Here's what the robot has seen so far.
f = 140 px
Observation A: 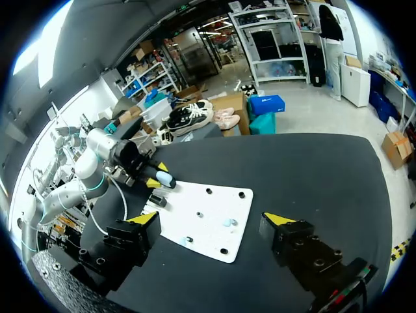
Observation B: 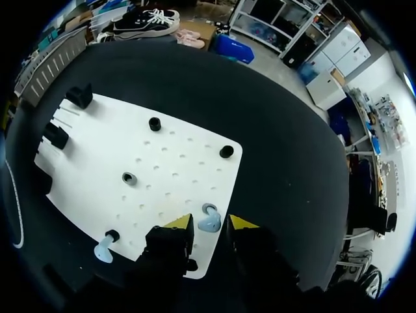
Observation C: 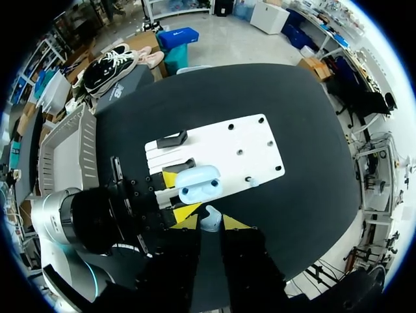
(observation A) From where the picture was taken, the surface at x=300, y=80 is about 2107 mm away.
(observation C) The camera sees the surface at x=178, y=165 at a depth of 263 mm.
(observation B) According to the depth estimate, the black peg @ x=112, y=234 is 90 mm from the camera.
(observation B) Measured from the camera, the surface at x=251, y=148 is 169 mm away.
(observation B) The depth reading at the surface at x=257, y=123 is 183 mm.
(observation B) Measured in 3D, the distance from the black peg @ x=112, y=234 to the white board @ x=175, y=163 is 96 mm.
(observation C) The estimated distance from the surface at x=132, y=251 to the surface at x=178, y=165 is 265 mm.
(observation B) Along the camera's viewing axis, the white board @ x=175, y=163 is 132 mm out.
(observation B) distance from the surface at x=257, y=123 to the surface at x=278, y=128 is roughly 42 mm
